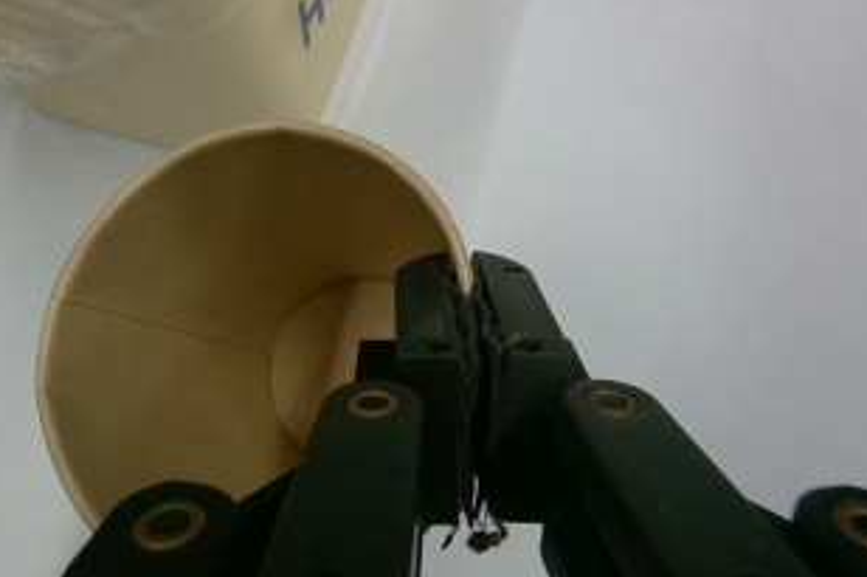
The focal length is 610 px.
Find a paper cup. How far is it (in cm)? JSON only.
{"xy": [223, 294], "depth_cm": 15.4}
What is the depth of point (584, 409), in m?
0.07
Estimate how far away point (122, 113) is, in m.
0.24
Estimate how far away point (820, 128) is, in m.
0.24
